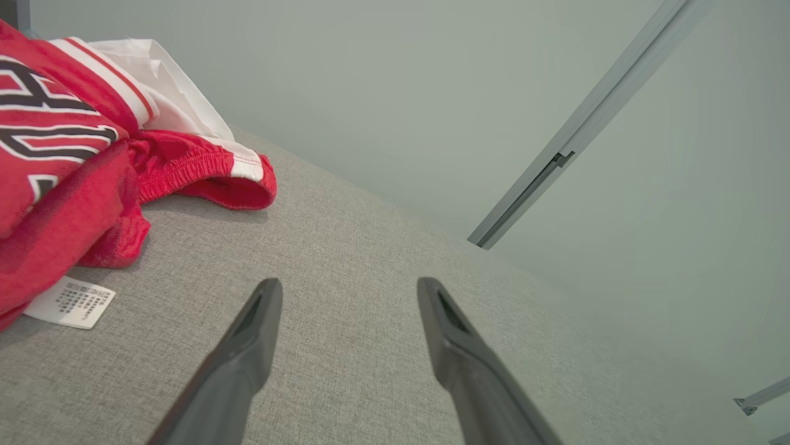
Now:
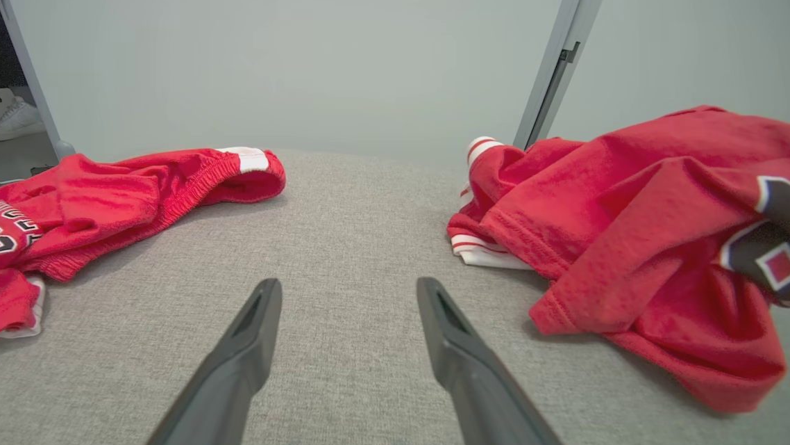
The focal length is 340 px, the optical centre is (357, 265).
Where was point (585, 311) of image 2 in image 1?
out of view
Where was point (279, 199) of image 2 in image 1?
[262, 215]
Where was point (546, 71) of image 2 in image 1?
[536, 167]
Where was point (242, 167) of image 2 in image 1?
[234, 171]
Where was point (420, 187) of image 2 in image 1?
[402, 247]
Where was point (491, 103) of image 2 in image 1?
[481, 173]
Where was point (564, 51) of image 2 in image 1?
[559, 154]
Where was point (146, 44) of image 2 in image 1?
out of view
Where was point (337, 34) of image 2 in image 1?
[369, 51]
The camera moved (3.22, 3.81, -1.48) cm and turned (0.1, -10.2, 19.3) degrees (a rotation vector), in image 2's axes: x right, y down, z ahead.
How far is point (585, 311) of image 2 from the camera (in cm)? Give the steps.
Same point in image 1: out of view, so can't triangulate
Depth by eye ≈ 18.3 cm
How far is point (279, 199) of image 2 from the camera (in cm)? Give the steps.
Same point in image 1: (262, 215)
Lens distortion: small
Without the rotation = (262, 215) rotated by (-0.1, 10.2, -19.3) degrees = (313, 240)
Parallax in y = 240 − 199 = 41 px
Pixels from centre = 240 − 265 = -25 px
Depth = (focal length × move down − pixels from centre × move ahead) / parallax = (340 × 3.81 − (-25) × (-1.48)) / 41 = (1295.4 − 37) / 41 = 1258.4 / 41 = 30.7 cm
